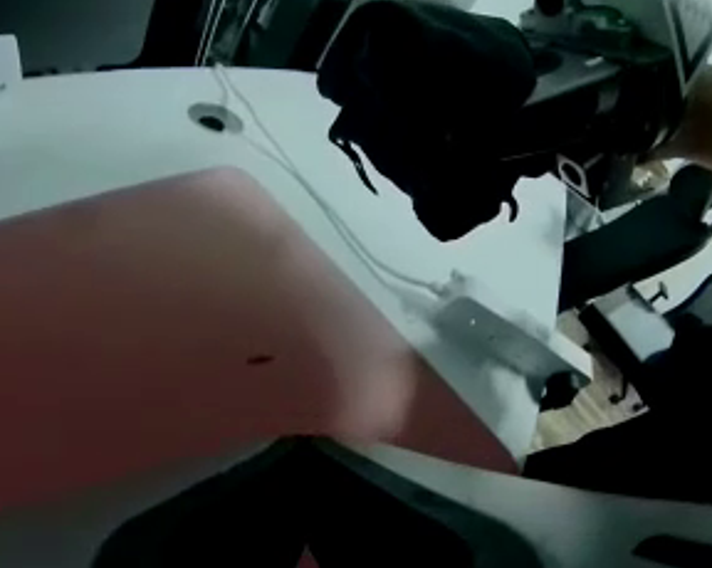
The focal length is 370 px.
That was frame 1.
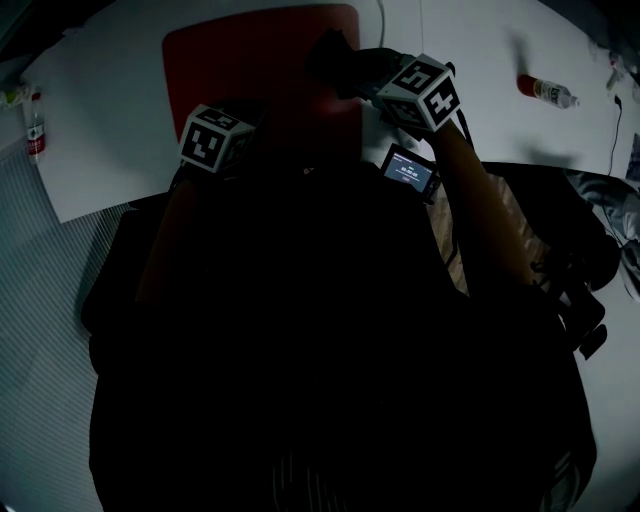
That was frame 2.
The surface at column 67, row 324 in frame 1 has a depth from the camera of 0.171 meters.
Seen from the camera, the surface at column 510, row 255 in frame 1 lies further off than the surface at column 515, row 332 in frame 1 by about 0.223 meters.
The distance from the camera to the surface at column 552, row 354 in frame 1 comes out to 0.391 meters.
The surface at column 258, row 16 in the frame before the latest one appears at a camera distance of 0.758 meters.
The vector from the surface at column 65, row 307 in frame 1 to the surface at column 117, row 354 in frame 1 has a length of 0.043 meters.
